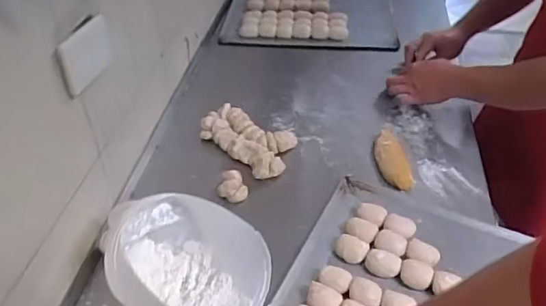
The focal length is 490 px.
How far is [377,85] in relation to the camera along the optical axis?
111.6cm

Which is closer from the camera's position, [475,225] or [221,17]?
[475,225]

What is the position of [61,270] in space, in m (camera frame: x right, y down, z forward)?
(-0.295, 0.164, 0.681)

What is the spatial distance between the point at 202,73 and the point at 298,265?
68.6 cm

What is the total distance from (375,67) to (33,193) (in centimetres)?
78.2

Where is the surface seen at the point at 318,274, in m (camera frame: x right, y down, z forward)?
(0.065, 0.174, 0.694)

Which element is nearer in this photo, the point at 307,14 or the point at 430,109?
the point at 430,109

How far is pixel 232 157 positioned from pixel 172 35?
36.7 cm

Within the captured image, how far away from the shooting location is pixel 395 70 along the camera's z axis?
1.139 m

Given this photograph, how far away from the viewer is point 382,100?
1.044m

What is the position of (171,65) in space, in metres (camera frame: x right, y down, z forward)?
(-0.223, -0.193, 1.069)

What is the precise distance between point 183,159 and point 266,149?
175 mm

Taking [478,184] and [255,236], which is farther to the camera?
[478,184]

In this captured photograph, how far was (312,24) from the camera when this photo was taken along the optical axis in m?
1.305

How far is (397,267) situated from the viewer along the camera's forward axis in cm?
70.0

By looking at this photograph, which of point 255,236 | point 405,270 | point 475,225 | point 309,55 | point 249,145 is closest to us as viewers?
point 255,236

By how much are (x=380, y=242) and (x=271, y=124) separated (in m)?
0.382

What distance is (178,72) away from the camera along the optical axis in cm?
109.9

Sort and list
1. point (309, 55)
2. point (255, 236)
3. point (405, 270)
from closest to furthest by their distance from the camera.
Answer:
point (255, 236) < point (405, 270) < point (309, 55)

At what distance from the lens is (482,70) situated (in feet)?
2.803

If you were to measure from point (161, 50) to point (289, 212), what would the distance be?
0.466 m

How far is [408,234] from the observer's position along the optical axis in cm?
74.3

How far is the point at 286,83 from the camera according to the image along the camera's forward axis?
1287 millimetres
